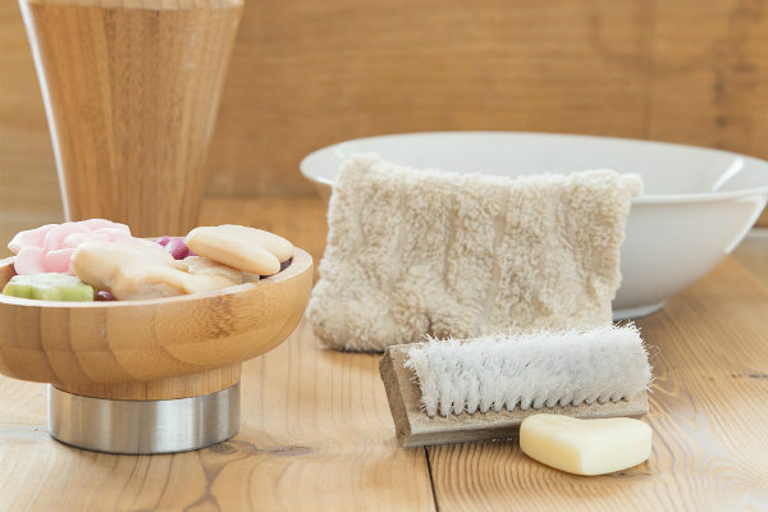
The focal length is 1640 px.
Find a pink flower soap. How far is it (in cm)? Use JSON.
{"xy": [62, 245], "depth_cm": 60.9}
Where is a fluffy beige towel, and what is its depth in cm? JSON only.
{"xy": [466, 252], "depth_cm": 72.5}
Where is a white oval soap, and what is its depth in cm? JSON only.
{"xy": [585, 443], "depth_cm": 58.2}
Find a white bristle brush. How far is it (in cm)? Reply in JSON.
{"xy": [513, 383], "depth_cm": 60.8}
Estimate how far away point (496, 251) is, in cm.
72.2
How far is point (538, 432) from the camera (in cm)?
59.6
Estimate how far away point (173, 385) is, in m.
0.59
